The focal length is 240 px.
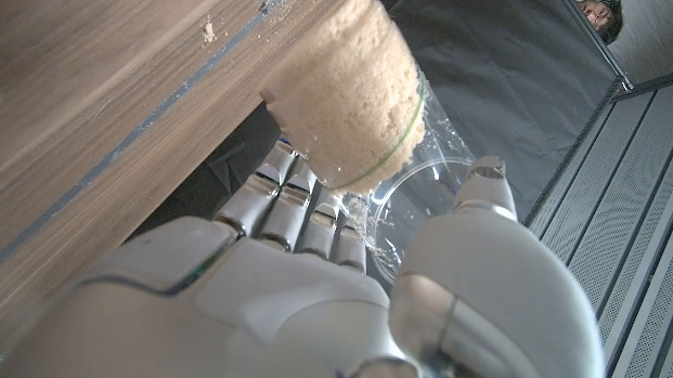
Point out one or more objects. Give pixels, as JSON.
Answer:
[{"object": "sugar cup", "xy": [354, 98]}]

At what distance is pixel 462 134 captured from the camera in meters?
0.751

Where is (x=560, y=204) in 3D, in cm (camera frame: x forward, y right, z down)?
(149.4, 142.7, 9.0)

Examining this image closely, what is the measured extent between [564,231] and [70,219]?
199.5cm

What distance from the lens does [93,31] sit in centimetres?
18.6

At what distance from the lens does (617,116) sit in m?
1.656

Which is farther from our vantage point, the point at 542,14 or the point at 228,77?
the point at 542,14

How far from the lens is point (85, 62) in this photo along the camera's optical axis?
196mm

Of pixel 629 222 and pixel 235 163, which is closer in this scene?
pixel 235 163

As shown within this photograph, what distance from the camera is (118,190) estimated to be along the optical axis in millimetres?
357

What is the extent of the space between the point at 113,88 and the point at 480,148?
2.809 feet

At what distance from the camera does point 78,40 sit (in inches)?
7.19

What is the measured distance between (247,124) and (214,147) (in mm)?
97

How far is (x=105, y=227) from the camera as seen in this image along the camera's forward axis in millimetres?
405

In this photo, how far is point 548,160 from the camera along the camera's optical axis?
824mm

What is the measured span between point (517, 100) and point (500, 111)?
0.081 m

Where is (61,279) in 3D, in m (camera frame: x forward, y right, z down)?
(0.405, -0.455, 0.140)

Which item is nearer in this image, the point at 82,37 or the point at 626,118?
the point at 82,37
